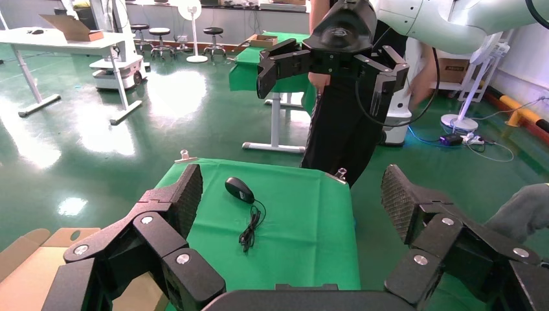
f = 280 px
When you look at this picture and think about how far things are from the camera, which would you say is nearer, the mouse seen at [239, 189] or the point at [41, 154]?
the mouse seen at [239, 189]
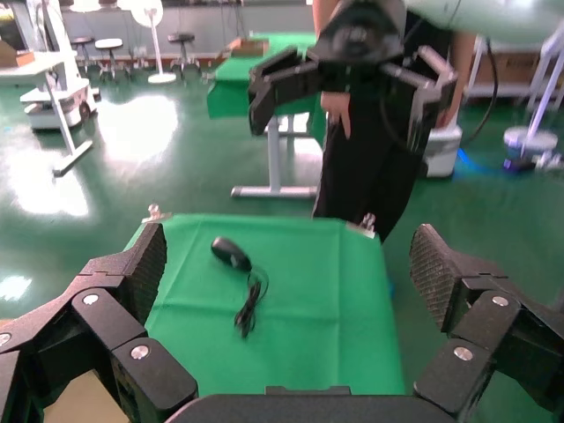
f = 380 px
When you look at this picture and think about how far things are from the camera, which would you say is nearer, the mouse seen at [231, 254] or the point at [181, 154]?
the mouse seen at [231, 254]
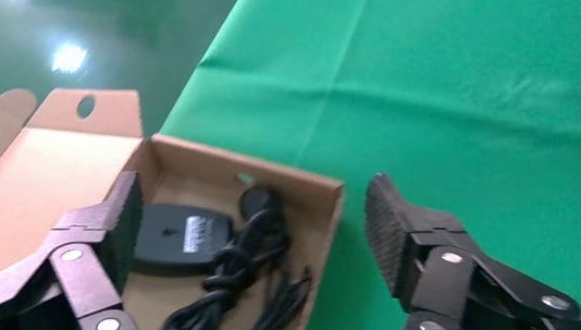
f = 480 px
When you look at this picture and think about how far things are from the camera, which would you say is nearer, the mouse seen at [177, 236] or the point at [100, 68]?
the mouse seen at [177, 236]
